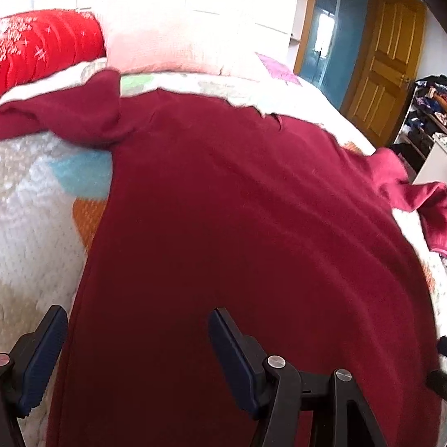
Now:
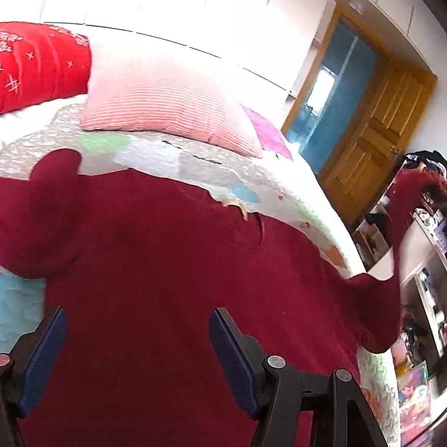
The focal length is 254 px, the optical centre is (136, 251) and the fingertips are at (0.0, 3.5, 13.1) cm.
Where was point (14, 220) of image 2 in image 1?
[75, 117]
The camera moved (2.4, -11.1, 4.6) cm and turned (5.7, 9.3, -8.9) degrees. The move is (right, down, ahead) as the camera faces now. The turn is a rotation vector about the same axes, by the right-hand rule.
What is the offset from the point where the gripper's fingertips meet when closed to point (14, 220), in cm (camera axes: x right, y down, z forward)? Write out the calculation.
Match in image 1: (75, 117)
Lens distortion: too large to triangulate
Estimated depth ≈ 18.4 cm
Right of the camera ≈ -9.7 cm
Down from the camera ≈ -2.4 cm
From the fingertips = (right, down, depth) − fingertips = (-9.7, -2.4, 18.4) − (0.0, 3.5, 13.1) = (-9.7, -5.9, 5.3) cm
Between the fingers? no
